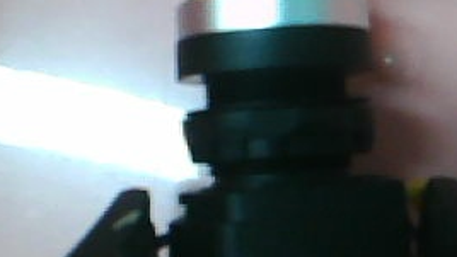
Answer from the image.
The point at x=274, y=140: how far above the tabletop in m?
Its height is 0.05 metres.

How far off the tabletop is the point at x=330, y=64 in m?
It's 0.04 metres up.

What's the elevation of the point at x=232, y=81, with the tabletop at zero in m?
It's 0.04 metres up.

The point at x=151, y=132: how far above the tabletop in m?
It's 0.00 metres up.

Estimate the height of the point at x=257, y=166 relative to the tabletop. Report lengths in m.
It's 0.04 metres up.

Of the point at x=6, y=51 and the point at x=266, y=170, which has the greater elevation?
The point at x=266, y=170 is higher.

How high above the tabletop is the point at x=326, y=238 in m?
Its height is 0.05 metres.

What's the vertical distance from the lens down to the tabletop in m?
It's 0.15 metres up.

